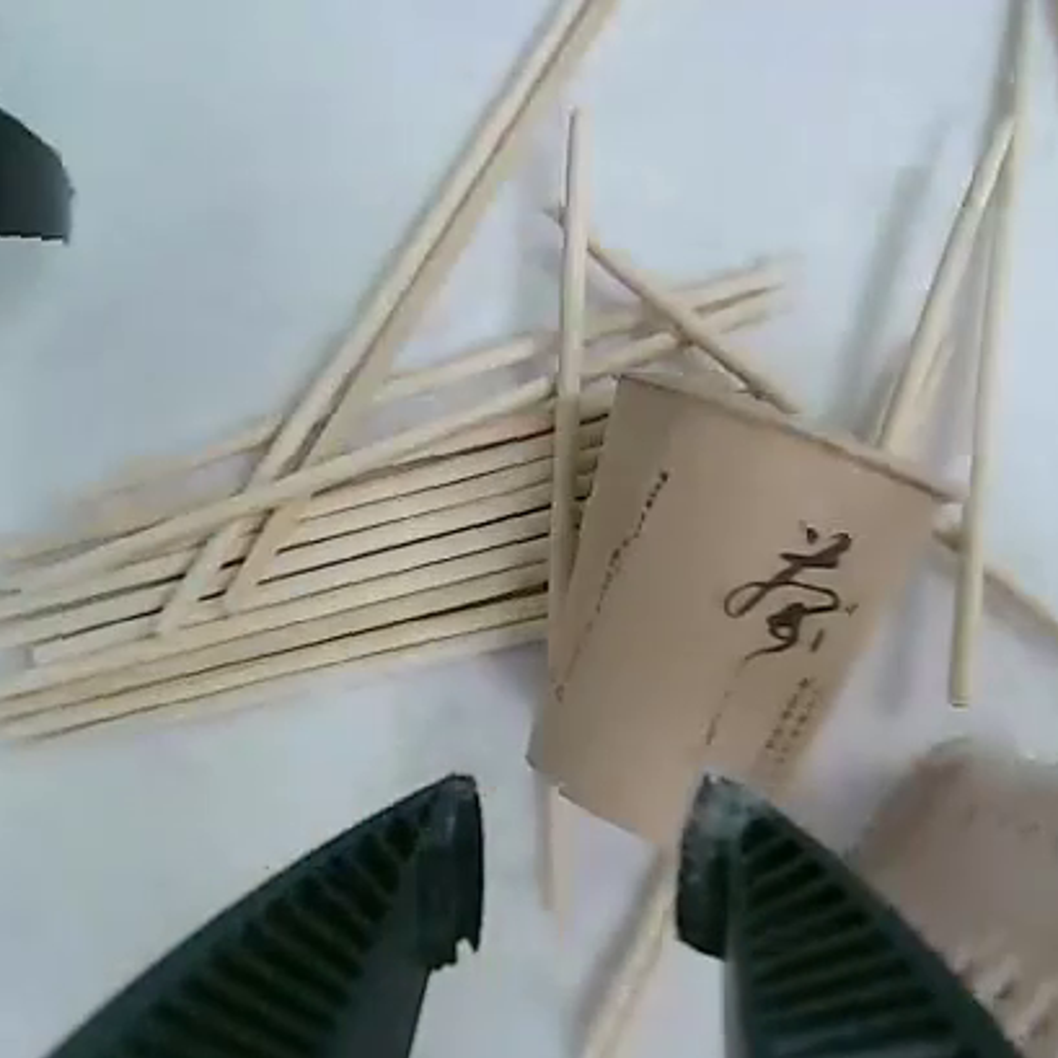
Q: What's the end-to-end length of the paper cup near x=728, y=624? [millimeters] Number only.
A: 81
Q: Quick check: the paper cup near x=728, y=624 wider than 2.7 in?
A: no
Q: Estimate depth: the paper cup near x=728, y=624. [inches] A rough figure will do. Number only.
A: 8
